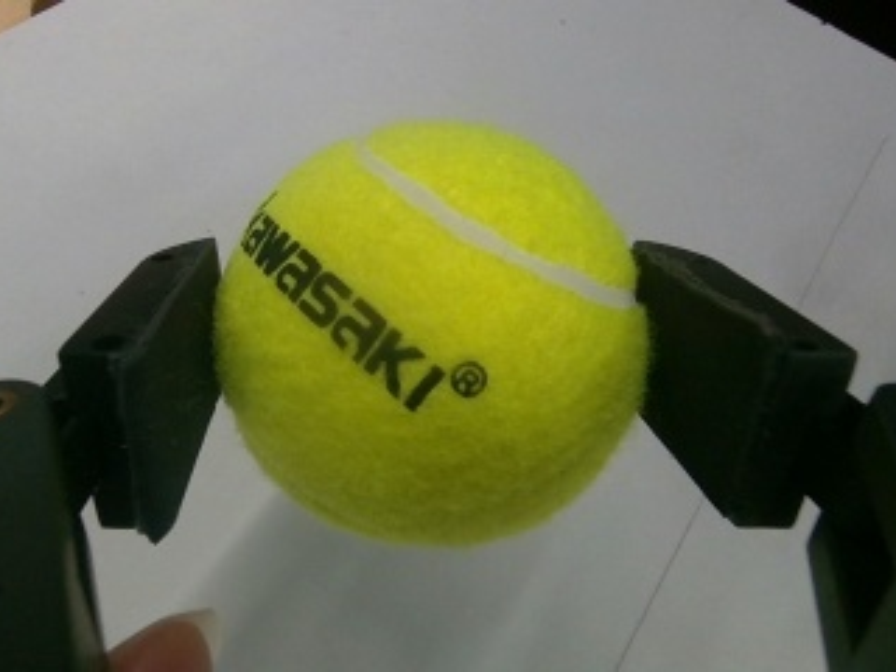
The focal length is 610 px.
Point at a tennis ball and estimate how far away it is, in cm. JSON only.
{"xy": [432, 329], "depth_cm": 8.2}
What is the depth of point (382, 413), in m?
0.083
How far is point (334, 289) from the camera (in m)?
0.086
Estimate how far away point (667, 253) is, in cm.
10.3
